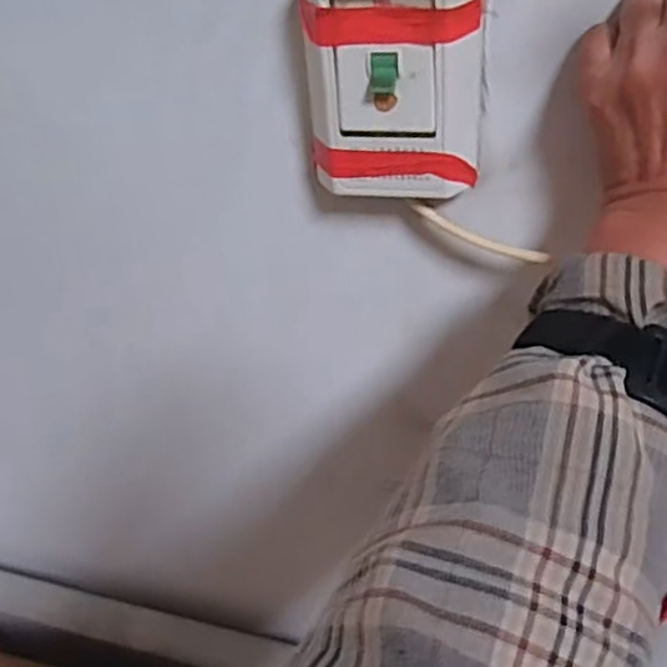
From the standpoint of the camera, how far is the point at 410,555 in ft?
0.829

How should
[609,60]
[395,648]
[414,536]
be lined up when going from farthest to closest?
[609,60] → [414,536] → [395,648]

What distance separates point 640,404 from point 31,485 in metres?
0.520

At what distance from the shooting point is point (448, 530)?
0.252 metres

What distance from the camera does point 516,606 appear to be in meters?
0.236

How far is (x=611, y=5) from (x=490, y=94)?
0.225ft

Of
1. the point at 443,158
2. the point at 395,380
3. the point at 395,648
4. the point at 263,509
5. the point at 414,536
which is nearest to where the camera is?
the point at 395,648

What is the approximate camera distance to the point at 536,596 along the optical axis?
240mm

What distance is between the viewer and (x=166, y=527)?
0.603 metres

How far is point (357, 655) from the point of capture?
0.241m

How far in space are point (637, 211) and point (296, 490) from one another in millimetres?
334

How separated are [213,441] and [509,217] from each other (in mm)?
286

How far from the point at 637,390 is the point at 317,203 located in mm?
223

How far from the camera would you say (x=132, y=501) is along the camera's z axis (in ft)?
1.976

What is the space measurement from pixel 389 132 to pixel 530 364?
0.470 feet

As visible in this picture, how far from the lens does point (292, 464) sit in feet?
1.854

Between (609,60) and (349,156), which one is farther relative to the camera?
(349,156)

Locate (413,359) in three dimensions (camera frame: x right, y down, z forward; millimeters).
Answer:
(51, 17, 489)

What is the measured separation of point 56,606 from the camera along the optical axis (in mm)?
647

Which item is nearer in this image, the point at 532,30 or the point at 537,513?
the point at 537,513

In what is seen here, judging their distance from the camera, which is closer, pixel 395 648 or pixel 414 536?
pixel 395 648

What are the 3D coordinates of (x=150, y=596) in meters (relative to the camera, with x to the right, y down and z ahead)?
(-0.148, 0.212, 0.619)

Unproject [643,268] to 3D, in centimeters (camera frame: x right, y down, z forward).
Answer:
(12.3, -2.6, 30.2)
